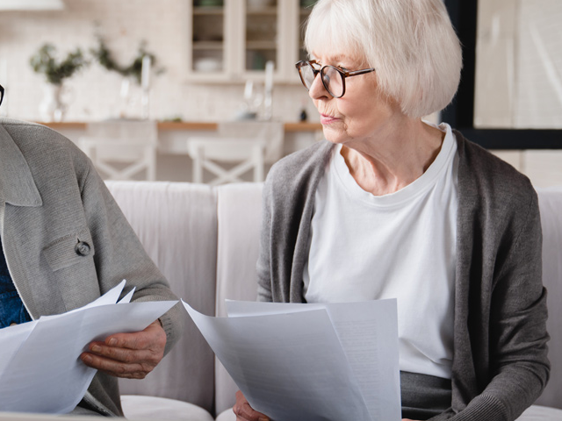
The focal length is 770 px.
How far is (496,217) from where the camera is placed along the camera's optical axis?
4.08 feet

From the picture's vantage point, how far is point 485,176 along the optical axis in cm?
128

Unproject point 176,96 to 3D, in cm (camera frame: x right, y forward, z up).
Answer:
(-102, 744, 112)

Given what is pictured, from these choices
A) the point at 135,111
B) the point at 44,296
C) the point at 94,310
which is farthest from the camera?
the point at 135,111

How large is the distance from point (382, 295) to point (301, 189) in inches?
8.9

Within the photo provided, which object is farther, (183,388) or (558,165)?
(558,165)

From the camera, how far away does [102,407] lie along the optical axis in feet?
3.96

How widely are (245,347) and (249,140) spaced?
4.17 metres

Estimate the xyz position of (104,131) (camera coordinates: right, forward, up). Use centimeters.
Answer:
(-118, 505, 54)

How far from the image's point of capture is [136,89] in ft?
23.8

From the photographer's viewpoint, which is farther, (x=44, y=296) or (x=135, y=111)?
(x=135, y=111)

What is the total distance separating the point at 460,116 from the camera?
96.8 inches

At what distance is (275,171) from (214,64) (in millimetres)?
6014

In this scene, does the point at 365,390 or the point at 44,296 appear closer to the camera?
the point at 365,390

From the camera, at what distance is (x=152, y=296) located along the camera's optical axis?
4.16ft

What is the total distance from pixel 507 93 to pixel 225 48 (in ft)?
15.0

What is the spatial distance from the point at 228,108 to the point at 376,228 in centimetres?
633

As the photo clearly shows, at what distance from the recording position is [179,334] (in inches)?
49.8

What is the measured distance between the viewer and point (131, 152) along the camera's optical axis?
16.4 feet

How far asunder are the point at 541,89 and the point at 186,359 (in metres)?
2.07

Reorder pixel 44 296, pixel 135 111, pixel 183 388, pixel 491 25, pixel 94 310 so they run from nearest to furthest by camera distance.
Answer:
pixel 94 310 → pixel 44 296 → pixel 183 388 → pixel 491 25 → pixel 135 111

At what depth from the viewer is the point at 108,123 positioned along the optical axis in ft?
16.5

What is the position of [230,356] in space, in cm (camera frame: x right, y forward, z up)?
(-7, 106, -20)
